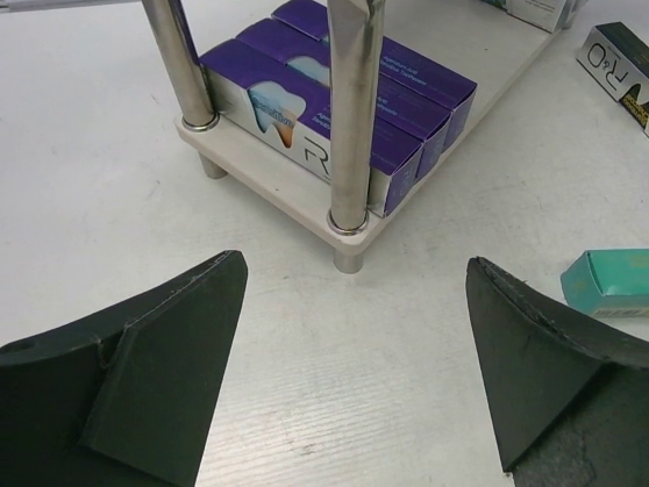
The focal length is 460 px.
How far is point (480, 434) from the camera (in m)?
0.315
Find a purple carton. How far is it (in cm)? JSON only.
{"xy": [407, 67], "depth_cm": 35.8}
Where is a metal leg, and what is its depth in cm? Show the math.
Position in the image: (166, 13)
Edge pixels: (154, 31), (186, 22)
Apparent size = √((186 - 154)² + (31 - 22)²) = 33 px
Physical size ≈ 2.2 cm
Distance = focal length · physical size / apparent size = 460 · 2.2 / 33 = 30.7 cm
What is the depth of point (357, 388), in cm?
32.8
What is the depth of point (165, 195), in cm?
41.1
